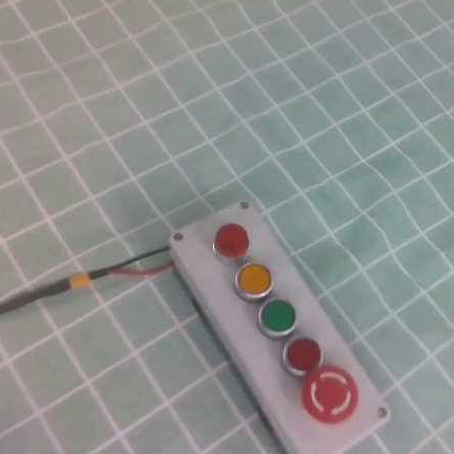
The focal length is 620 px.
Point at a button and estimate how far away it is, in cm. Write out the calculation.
Location: (330, 396)
Endpoints: (329, 365), (329, 422)
Span in the image = 422 - 365 = 57 px
True span ~ 3.7 cm
Depth = focal length * true span / span in the image = 620 * 3.7 / 57 = 40.2 cm
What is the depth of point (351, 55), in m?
0.691
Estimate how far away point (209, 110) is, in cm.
62.2
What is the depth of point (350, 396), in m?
0.431
